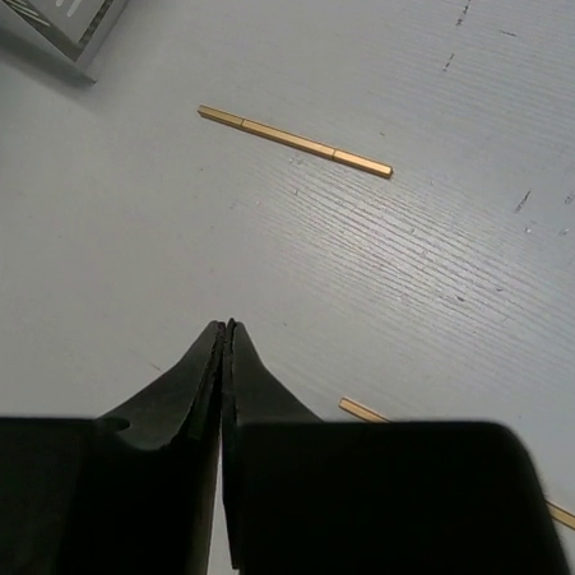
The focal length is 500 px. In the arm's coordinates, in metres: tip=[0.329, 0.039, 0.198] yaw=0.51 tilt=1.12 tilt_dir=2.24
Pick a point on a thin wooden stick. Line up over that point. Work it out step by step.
Thin wooden stick: pixel (566, 518)
Going straight down, the gripper lands at: (330, 359)
Offset right in the picture ≈ 0.126 m
Offset up in the picture ≈ -0.086 m
Picture right, in the arm's axes = (cos(yaw), sin(yaw)) = (cos(0.51), sin(0.51)) = (0.873, 0.488)
Picture up, in the arm's axes = (-sin(yaw), cos(yaw)) = (-0.488, 0.873)
Move = offset right × picture right + offset up × picture up = 0.126 × (0.873, 0.488) + (-0.086) × (-0.488, 0.873) = (0.152, -0.014) m
Goal = tip + move = (0.329, 0.039) + (0.152, -0.014) = (0.481, 0.025) m
Length of the move = √(0.152² + (-0.014)²) = 0.153 m
Already lined up (within 0.02 m)? 0.153 ≥ 0.02, so no
